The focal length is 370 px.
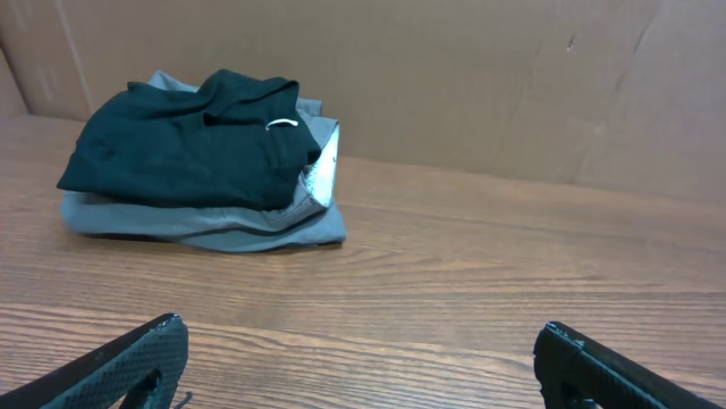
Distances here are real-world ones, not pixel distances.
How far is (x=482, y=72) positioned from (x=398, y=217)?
258 millimetres

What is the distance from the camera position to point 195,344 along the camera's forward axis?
0.28 meters

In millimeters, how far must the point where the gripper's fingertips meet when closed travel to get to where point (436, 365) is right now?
221

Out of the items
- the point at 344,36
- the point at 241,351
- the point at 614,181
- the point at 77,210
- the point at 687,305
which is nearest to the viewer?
the point at 241,351

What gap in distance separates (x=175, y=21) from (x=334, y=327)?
470mm

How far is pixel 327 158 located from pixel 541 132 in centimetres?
35.5

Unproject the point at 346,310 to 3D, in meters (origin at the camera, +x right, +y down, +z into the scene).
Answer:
(-0.016, 0.093, 0.324)

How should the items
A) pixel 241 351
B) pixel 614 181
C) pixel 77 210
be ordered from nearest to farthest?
1. pixel 241 351
2. pixel 77 210
3. pixel 614 181

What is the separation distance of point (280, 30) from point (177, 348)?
0.51m

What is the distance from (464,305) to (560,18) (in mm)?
420

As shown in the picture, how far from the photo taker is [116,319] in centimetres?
28.5

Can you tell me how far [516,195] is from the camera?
567mm

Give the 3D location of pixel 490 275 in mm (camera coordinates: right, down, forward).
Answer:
(133, 75, 391)

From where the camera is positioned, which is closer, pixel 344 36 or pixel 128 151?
pixel 128 151

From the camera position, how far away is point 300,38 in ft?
1.69

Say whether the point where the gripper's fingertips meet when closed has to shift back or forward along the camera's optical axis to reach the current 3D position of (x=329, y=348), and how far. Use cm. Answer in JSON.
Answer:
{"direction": "forward", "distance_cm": 19.3}

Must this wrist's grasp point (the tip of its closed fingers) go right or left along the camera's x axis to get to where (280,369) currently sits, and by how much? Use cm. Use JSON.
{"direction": "left", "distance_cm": 6.1}

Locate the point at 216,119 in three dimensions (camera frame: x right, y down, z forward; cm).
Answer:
(-16.0, -9.2, 39.4)

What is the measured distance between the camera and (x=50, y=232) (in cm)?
36.0

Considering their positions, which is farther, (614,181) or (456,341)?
(614,181)

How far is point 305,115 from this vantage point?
1.707 ft

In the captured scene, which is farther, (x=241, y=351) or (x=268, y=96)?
(x=268, y=96)

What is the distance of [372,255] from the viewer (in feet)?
1.30

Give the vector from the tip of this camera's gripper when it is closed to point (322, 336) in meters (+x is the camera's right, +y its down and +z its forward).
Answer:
(-0.033, 0.072, 0.202)

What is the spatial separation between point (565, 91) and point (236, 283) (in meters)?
0.53

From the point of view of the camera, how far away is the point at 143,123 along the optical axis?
366 millimetres

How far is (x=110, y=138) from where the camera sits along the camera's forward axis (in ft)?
1.12
